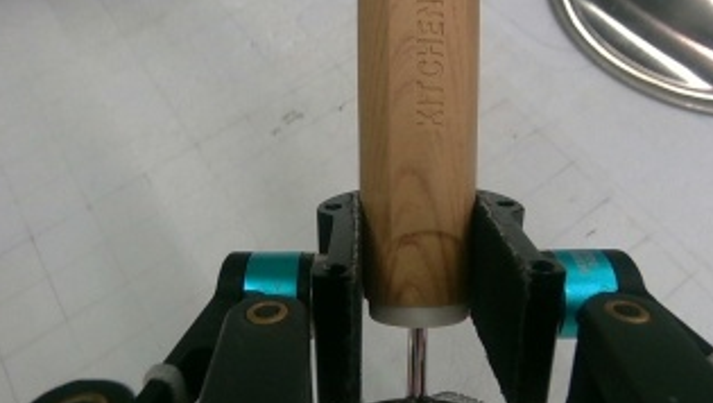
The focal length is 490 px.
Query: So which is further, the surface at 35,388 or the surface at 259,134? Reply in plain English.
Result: My answer is the surface at 259,134.
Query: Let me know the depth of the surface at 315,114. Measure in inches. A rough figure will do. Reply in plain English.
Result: 8 inches.
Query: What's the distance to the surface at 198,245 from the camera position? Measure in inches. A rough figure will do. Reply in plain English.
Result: About 8 inches.
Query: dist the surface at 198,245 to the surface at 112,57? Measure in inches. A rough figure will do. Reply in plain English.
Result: About 4 inches.
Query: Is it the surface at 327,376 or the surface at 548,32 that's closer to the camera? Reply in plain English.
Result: The surface at 327,376 is in front.
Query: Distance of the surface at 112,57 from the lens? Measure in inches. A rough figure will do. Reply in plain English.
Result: Close to 9 inches.
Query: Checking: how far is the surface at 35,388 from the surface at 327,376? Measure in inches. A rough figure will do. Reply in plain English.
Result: They're about 6 inches apart.
